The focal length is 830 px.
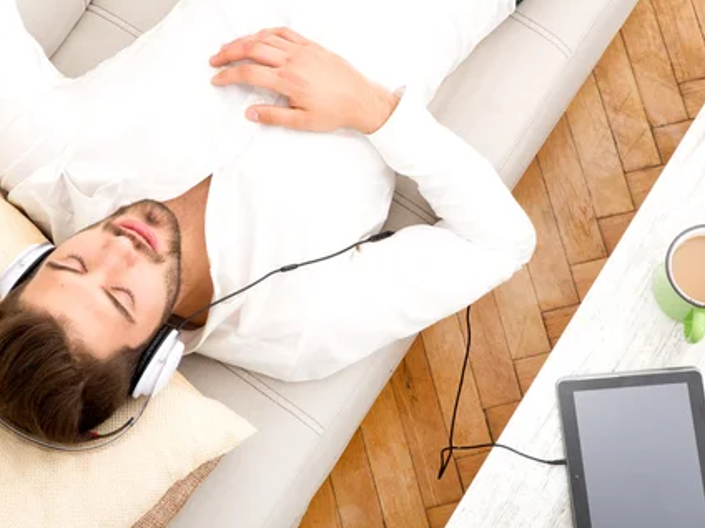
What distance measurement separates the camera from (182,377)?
122 centimetres

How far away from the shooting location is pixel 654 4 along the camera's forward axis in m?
1.97

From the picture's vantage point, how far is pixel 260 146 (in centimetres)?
127

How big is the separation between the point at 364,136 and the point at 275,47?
0.20 meters

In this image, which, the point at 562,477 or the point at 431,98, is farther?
the point at 431,98

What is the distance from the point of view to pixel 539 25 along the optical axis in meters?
1.45

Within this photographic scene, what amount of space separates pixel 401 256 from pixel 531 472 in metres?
0.36

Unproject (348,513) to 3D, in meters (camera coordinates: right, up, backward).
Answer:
(-0.01, -0.56, -1.84)

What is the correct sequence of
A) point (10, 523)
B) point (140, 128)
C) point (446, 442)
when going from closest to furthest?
point (10, 523)
point (140, 128)
point (446, 442)

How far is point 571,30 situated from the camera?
57.0 inches

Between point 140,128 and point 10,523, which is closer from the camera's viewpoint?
point 10,523

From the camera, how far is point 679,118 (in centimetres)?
192

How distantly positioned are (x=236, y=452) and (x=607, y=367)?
0.57m

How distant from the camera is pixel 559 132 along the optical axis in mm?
1942

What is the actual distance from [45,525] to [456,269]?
667 mm

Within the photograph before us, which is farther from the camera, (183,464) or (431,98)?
(431,98)

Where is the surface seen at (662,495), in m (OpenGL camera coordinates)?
(0.41, -0.31, -1.09)

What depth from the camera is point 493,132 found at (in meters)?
1.42

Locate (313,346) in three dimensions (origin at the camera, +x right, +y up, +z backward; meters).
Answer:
(-0.06, -0.12, -1.23)

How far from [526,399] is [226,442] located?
427mm

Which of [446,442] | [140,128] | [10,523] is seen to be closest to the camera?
[10,523]

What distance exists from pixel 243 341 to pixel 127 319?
18cm

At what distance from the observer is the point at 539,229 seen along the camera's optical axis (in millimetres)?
1896
